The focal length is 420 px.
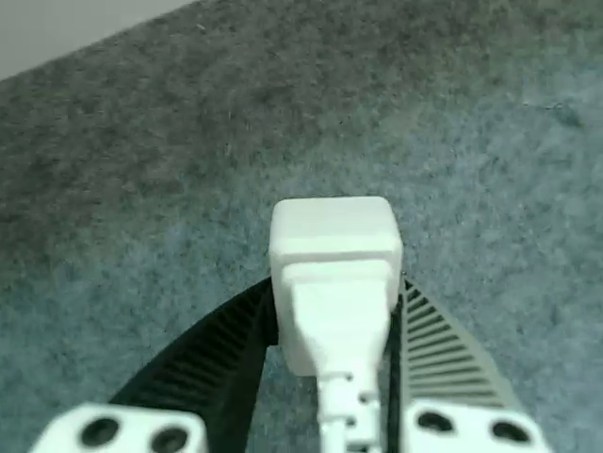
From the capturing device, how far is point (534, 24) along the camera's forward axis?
189 mm

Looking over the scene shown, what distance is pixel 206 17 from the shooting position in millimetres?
208

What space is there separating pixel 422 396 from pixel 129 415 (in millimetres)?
53

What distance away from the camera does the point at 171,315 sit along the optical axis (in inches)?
6.46

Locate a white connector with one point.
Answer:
(332, 237)

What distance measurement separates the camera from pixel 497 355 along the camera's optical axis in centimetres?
14.8

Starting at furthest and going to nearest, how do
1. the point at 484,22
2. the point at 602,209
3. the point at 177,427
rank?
the point at 484,22, the point at 602,209, the point at 177,427

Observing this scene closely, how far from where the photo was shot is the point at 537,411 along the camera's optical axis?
14.1 centimetres

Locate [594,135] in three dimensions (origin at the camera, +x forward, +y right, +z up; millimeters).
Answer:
(170, 117, 36)

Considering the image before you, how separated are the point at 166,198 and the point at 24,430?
0.331ft

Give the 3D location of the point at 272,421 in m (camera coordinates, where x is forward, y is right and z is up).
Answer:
(0.148, -0.010, -0.068)

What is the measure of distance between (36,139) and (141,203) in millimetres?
64

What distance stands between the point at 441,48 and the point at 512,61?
30 millimetres

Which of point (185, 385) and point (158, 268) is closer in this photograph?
point (185, 385)

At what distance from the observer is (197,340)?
99mm

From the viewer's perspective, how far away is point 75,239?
17.8cm

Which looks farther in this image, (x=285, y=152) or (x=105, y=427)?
(x=285, y=152)

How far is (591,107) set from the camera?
17.4 centimetres
